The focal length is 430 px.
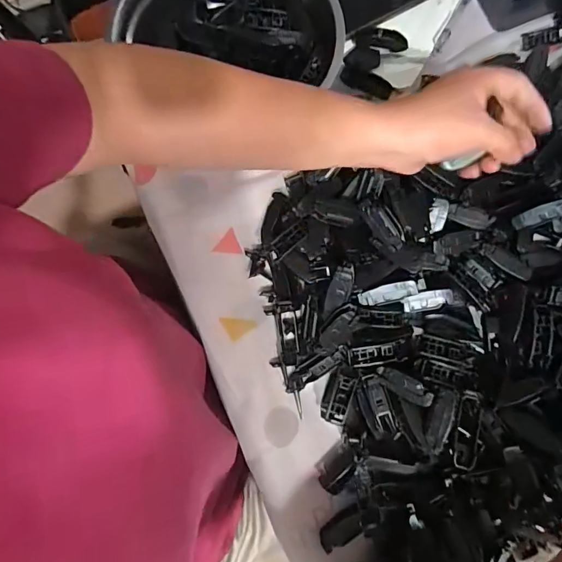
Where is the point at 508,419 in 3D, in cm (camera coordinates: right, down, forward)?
(18.2, 11.0, 32.6)

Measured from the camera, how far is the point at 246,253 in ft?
1.311

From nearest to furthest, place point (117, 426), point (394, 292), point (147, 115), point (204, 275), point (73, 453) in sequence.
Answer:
point (73, 453), point (117, 426), point (147, 115), point (394, 292), point (204, 275)

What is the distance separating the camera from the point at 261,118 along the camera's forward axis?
0.278 metres

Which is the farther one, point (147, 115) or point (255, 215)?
point (255, 215)

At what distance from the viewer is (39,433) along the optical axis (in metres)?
0.195

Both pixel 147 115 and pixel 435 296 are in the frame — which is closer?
pixel 147 115

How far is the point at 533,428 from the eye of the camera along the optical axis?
323mm

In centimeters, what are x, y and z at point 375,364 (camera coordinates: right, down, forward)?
(8.0, 6.9, 35.1)

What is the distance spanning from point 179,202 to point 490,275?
286 millimetres

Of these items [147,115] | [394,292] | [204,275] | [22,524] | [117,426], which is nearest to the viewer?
[22,524]

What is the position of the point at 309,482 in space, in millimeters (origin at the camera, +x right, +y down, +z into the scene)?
(27, 171, 372)

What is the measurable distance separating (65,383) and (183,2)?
0.399 meters

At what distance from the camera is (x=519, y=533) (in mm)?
314

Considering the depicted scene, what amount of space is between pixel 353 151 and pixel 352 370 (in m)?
0.176

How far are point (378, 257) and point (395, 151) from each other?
0.324 ft

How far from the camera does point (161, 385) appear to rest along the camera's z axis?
257 millimetres

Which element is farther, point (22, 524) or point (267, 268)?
point (267, 268)

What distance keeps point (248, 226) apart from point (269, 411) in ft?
0.548

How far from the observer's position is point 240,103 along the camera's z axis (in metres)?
0.274

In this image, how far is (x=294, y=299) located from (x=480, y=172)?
191 mm

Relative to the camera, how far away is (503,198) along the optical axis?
14.08 inches

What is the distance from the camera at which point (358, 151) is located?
287 millimetres
